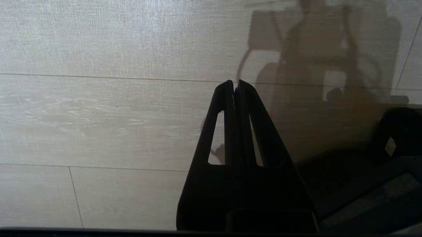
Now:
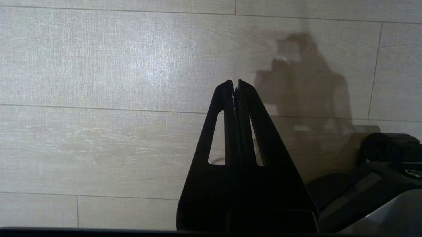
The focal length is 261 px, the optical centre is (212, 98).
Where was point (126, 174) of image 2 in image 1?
[118, 146]
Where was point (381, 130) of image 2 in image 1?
[409, 101]
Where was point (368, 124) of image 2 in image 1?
[394, 94]
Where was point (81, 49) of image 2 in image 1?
[47, 3]
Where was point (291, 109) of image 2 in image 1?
[306, 77]
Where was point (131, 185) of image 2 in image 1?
[125, 157]
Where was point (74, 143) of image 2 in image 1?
[57, 115]
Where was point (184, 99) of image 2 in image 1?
[180, 65]
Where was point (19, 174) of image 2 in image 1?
[2, 145]
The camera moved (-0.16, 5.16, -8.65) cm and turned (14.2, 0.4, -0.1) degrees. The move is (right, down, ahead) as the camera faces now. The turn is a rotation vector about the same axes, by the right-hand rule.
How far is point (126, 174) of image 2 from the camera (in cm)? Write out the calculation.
Same point in image 1: (118, 146)
Lens distortion: small
Corrected for the turn = (118, 146) rotated by (-14.2, -0.4, 0.1) degrees = (108, 218)
Shift in y = 218 - 174 = 44 px
Pixels from centre = 218 - 98 = 120 px
Depth = (focal length × move down - pixels from centre × move ahead) / shift = (261 × 5.16 - 120 × (-8.65)) / 44 = (1346.76 - (-1038)) / 44 = 2384.76 / 44 = 54.2 cm
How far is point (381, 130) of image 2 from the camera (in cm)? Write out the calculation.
Same point in image 1: (409, 101)
Lens distortion: small
Corrected for the turn = (409, 101) rotated by (-14.2, -0.4, 0.1) degrees = (413, 167)
Shift in y = 167 - 130 = 37 px
Pixels from centre = 167 - 98 = 69 px
Depth = (focal length × move down - pixels from centre × move ahead) / shift = (261 × 5.16 - 69 × (-8.65)) / 37 = (1346.76 - (-596.85)) / 37 = 1943.61 / 37 = 52.5 cm
